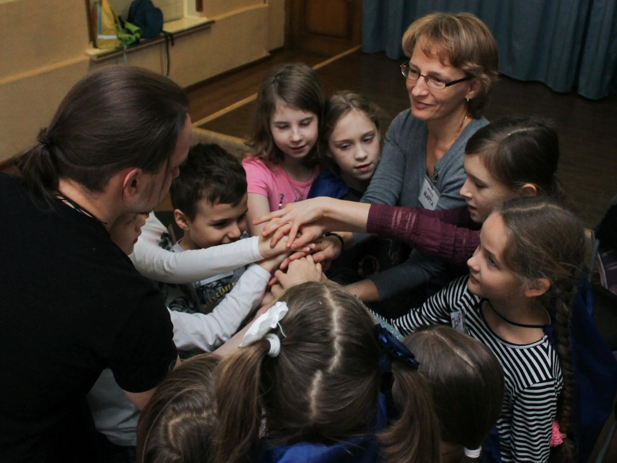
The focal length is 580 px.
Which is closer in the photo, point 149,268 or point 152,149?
point 152,149

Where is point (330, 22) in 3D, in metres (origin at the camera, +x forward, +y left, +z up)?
(5.88, -0.22, 2.10)

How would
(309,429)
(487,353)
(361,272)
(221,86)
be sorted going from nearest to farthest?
(309,429) < (487,353) < (361,272) < (221,86)

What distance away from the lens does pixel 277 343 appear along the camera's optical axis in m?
0.90

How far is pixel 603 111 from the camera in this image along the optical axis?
4343 mm

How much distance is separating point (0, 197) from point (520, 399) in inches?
45.5

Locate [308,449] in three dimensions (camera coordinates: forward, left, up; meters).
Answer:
(0.89, 0.00, -0.33)

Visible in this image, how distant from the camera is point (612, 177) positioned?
328 centimetres

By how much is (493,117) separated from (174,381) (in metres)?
3.45

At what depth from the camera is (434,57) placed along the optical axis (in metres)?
1.66

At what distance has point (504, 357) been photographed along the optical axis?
53.8 inches

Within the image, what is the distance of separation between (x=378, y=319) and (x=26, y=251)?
0.82m

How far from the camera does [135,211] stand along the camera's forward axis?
3.76 feet

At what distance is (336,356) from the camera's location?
90 cm

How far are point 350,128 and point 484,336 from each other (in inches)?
30.0

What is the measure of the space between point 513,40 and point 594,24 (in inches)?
23.7

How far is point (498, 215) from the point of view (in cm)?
133

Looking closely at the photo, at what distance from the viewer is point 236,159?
1.77 meters

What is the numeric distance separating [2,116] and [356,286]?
2.88 metres

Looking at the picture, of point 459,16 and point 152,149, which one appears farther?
point 459,16

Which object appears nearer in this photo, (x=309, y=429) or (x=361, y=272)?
(x=309, y=429)

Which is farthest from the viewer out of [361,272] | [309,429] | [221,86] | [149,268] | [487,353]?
[221,86]

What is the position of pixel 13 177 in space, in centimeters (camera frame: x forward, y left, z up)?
(107, 55, 10)
